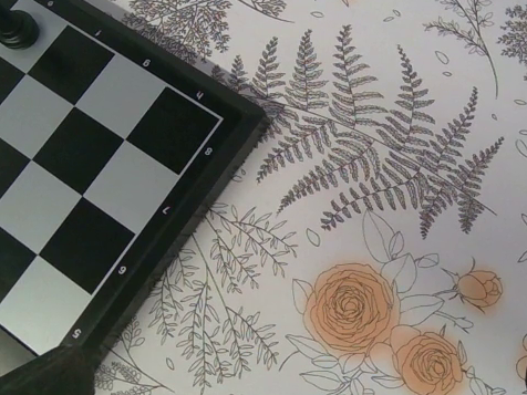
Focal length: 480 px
Operator: How far past the fingertips, in the pointing direction, is the flowered cloth at pixel (526, 152)?
A) 77 mm
B) 141 mm
Robot: B)
Operator: How much left-right adjustment before the fingers are lined up with the flowered cloth at pixel (526, 152)?
A) right: 96 mm
B) left: 96 mm
Robot: A)
